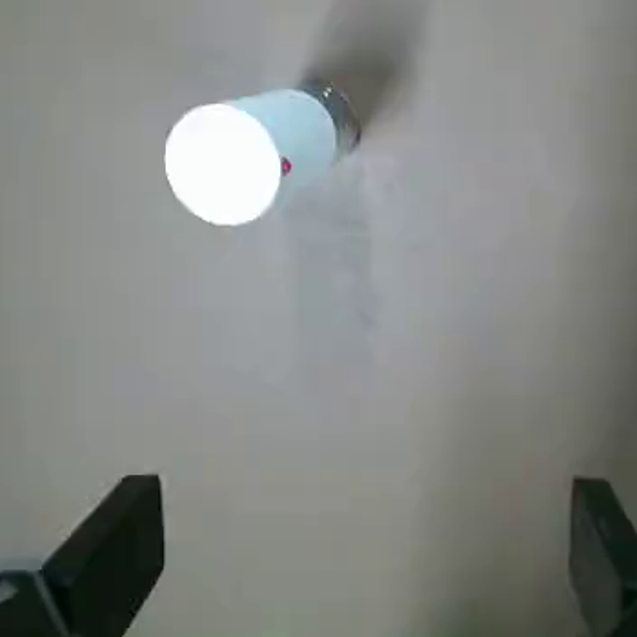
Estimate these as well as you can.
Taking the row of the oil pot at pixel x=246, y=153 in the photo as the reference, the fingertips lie below it.
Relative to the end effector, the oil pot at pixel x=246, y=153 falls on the left.
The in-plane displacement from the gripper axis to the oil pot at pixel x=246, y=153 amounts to 0.07m left and 0.08m up.
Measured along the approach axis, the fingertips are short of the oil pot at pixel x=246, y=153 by 0.20m.
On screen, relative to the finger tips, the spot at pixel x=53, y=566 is lower.
